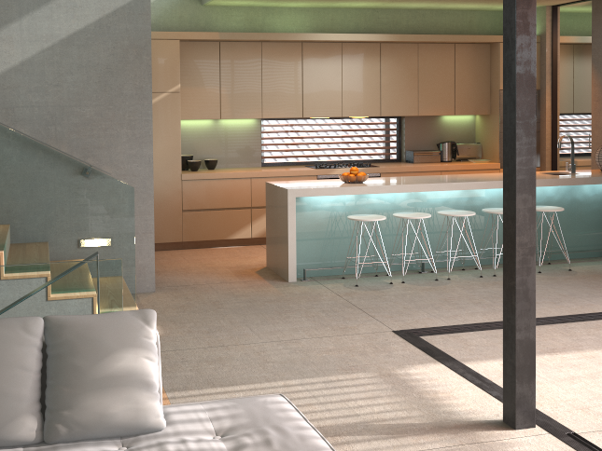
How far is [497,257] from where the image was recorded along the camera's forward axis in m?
8.71

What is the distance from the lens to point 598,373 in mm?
5530

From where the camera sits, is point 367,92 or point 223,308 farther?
point 367,92

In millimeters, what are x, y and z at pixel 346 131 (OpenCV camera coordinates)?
(611, -1255, 11006)

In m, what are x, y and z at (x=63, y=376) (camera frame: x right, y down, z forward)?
(-0.96, 0.61, 3.37)

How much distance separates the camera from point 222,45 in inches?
385

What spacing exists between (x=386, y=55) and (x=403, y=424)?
669 cm

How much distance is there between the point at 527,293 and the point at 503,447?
782mm

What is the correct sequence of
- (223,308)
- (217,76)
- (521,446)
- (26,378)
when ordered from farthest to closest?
(217,76) > (223,308) > (521,446) > (26,378)

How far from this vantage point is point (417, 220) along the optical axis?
823 cm

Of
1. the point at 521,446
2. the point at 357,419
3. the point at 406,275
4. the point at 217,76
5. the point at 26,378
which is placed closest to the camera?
the point at 26,378

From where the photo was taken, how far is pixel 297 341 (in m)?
6.12

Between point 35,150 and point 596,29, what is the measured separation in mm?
6902

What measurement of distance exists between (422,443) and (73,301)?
1902 mm

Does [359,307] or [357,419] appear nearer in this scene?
[357,419]

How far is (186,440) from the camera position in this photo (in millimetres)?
3377

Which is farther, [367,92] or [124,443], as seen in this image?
[367,92]

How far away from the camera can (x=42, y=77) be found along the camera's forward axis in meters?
7.07

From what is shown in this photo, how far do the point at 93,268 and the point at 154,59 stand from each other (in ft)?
18.9

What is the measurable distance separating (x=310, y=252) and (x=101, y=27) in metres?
2.97

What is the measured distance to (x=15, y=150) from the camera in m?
5.84

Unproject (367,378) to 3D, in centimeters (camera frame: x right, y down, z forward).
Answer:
(41, 95, 534)

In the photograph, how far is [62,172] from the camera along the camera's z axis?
235 inches
